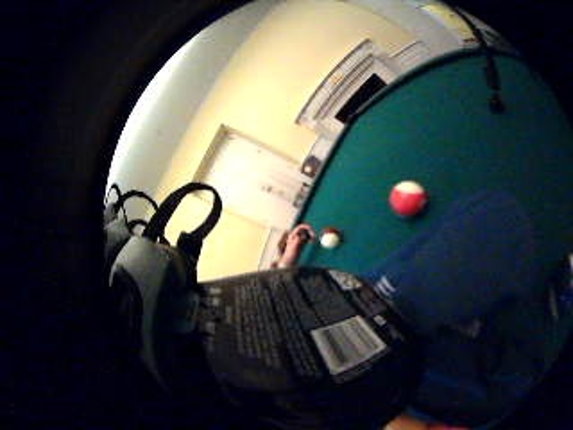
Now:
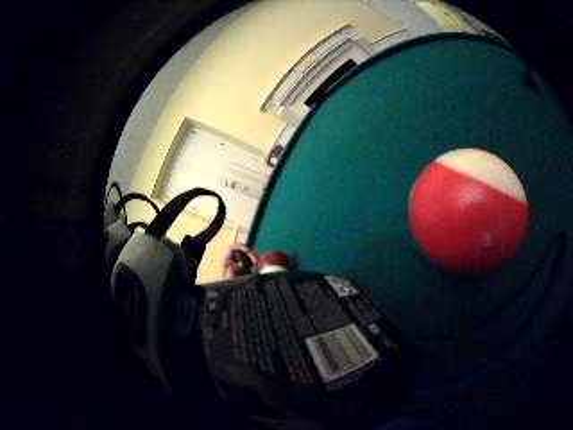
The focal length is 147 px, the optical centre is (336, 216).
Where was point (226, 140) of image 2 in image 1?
[263, 148]
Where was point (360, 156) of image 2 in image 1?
[380, 178]
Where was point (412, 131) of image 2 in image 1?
[407, 165]
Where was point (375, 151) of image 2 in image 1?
[388, 175]
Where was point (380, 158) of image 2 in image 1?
[390, 180]
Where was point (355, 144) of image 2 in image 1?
[378, 169]
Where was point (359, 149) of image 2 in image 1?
[380, 173]
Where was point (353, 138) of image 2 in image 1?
[377, 165]
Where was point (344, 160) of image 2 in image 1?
[371, 179]
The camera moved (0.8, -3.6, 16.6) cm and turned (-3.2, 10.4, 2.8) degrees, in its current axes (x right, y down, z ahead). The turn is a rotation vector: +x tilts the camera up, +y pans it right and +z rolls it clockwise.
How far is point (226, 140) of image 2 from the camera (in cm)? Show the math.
In image 1: (263, 148)
Lens distortion: too large to triangulate
Estimated depth ≈ 140.3 cm
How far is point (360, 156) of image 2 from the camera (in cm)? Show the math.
In image 1: (380, 178)
Lens distortion: small
Without the rotation = (380, 178) rotated by (3.2, -10.4, -2.8) degrees = (351, 169)
Disparity in y = 169 - 156 = 13 px
Pixels from centre = 169 - 216 = -47 px
Depth = (focal length · move down - pixels from centre · move ahead) / disparity = (147 · (-3.6) - (-47) · 16.6) / 13 = (-529.2 - (-780.2)) / 13 = 251 / 13 = 19.3 cm
